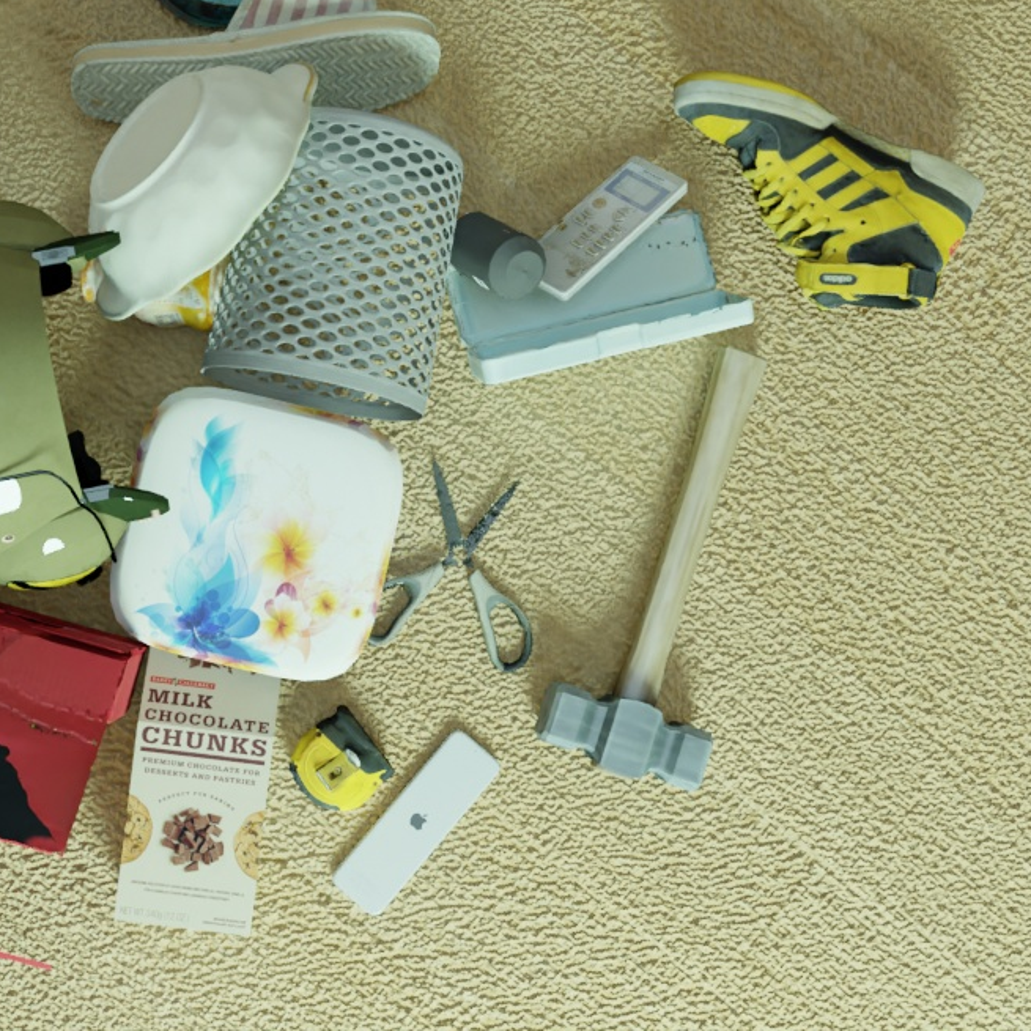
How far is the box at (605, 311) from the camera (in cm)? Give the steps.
Edges: (471, 371), (751, 302)
Real size parallel to the image plane ≈ 20.8 cm
Size in pixels = √((751 - 471)² + (371 - 302)²) = 288 px
Focal length ≈ 1440 px
Distance from the camera = focal length · real size / size in pixels = 1440 · 20.8 / 288 = 104.0 cm
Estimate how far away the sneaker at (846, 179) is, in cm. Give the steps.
Edges: (673, 98), (965, 234)
Real size parallel to the image plane ≈ 23.1 cm
Size in pixels = √((965 - 673)² + (234 - 98)²) = 322 px
Distance from the camera = focal length · real size / size in pixels = 1440 · 23.1 / 322 = 103.3 cm
